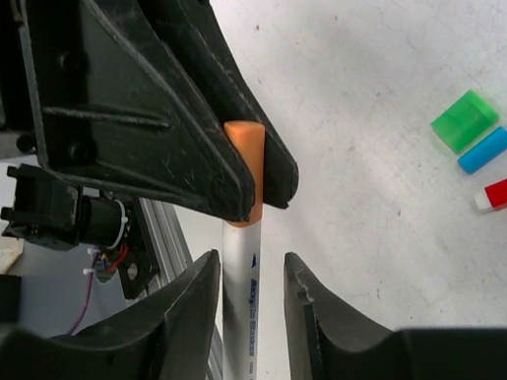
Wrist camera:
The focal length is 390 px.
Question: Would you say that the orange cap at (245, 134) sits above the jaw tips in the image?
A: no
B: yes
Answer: B

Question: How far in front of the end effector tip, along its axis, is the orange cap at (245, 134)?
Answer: 6 mm

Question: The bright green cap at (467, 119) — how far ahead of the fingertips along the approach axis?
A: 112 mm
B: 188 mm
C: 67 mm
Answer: A

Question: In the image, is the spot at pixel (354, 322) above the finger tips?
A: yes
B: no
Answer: B

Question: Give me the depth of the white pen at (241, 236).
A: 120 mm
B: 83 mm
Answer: A

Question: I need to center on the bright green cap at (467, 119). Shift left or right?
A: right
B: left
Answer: A

